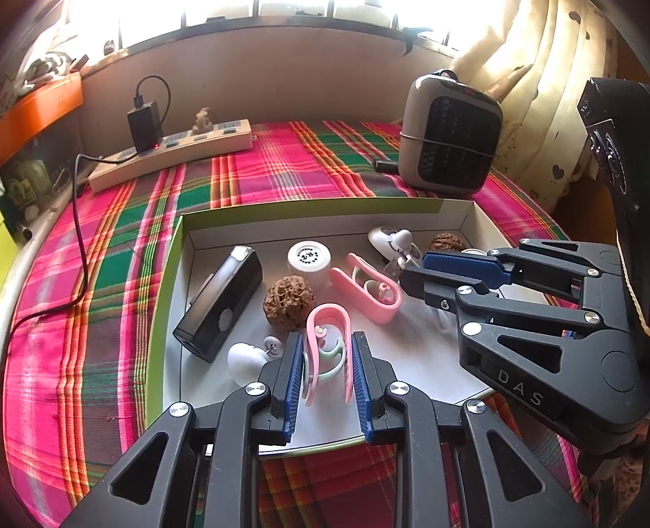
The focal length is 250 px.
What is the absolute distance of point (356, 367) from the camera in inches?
3.72

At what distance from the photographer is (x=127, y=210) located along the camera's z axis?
21.4cm

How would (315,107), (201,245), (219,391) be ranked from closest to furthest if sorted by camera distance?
(219,391) < (201,245) < (315,107)

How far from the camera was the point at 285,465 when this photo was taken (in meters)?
0.093

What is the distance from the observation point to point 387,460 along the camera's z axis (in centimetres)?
9.7

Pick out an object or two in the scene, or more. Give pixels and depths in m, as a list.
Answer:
- white bottle [309,261]: 0.153 m
- box [408,358]: 0.136 m
- walnut [289,301]: 0.126 m
- black case [220,304]: 0.121 m

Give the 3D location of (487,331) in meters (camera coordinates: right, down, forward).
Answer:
(0.058, 0.023, 0.076)

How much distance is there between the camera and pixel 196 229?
16.3 cm

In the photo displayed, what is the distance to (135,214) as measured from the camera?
8.24 inches

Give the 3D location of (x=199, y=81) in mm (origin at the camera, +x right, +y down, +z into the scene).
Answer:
(-232, -341, 340)

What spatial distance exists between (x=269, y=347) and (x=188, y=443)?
0.077 metres

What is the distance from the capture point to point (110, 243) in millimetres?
179

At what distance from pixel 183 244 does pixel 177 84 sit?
41.0 centimetres

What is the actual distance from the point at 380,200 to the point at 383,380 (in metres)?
0.132

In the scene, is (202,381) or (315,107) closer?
(202,381)

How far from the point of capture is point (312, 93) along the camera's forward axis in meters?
0.419

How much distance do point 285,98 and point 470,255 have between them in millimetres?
454
